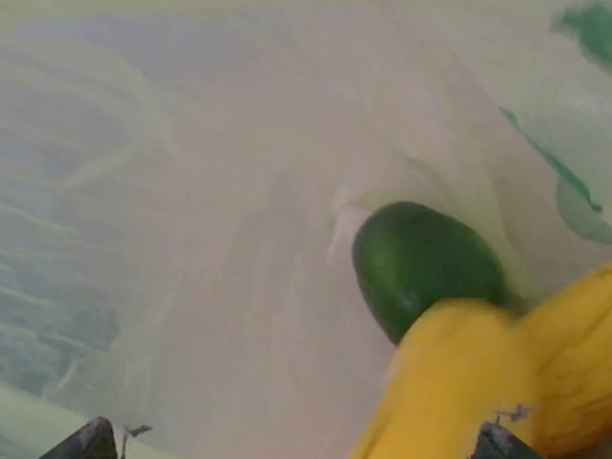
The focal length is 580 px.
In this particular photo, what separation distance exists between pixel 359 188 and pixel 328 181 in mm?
25

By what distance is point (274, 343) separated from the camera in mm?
331

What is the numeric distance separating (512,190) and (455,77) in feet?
0.29

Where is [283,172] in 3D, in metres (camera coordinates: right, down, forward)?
(-0.015, -0.038, 0.393)

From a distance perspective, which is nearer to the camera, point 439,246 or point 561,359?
point 561,359

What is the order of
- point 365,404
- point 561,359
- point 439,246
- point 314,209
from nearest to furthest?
1. point 561,359
2. point 439,246
3. point 365,404
4. point 314,209

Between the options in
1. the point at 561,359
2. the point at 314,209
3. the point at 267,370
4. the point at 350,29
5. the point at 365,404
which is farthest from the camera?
the point at 350,29

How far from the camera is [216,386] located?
13.41 inches

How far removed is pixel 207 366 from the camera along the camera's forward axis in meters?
0.35

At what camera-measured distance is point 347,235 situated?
0.34 m

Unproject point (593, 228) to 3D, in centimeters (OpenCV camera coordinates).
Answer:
(12.9, -0.1, 26.0)

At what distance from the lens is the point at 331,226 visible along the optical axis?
0.35m

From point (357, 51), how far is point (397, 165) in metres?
0.11

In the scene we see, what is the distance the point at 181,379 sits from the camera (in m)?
0.36

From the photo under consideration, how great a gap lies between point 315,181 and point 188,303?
0.387 feet

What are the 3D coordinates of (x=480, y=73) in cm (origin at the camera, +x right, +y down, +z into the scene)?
(9.9, -8.9, 33.4)

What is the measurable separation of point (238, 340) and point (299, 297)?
0.05 meters

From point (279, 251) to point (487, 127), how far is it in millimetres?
142

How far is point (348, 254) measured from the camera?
32.9 centimetres

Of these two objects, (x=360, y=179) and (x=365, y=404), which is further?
(x=360, y=179)

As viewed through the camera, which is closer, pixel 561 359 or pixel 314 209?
pixel 561 359

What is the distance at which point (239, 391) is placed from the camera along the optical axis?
0.33m

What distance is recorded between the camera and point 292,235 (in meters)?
0.36
